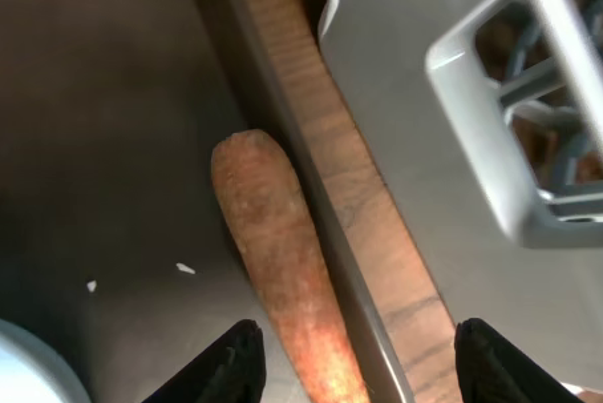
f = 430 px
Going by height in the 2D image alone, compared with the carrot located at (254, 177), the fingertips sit lower.
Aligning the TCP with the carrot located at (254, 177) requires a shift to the left.
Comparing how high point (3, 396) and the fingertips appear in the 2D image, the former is lower.
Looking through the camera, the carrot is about 5.3 in away.
